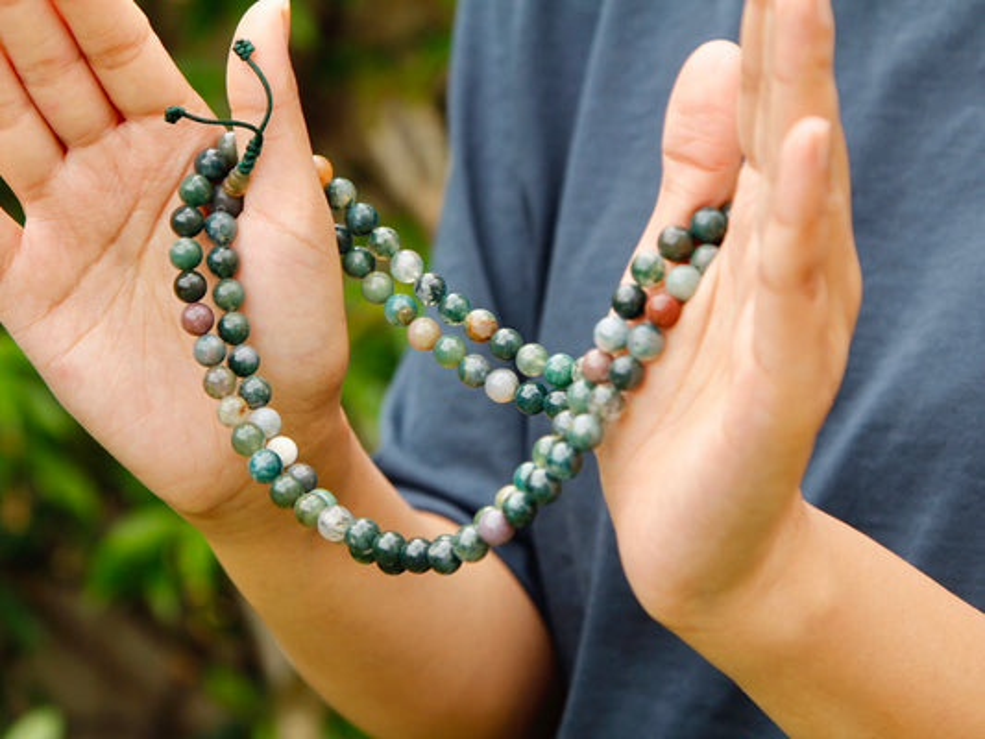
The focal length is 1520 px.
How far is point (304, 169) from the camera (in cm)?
37.7
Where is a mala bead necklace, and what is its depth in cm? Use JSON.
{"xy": [403, 307], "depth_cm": 40.0}
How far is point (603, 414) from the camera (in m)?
0.359
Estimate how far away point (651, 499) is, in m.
0.340
